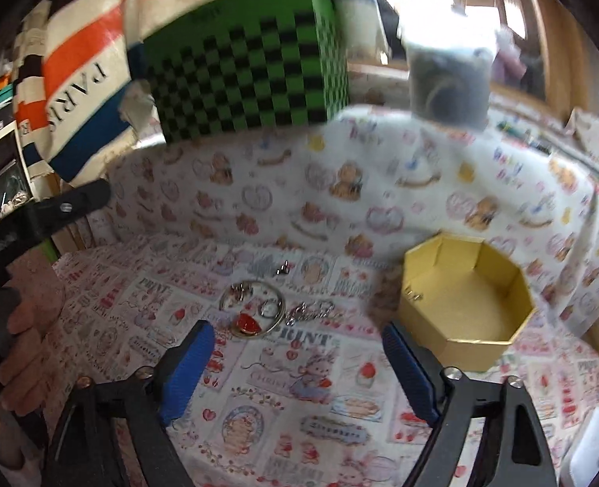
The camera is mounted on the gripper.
depth to the surface at (316,256) (inches) = 10
estimated 3D distance, the surface at (411,421) to the surface at (348,317) (inches) = 4
estimated 3D distance, the surface at (121,368) to the surface at (235,330) (inches) = 5
depth at the surface at (480,176) (inches) = 6
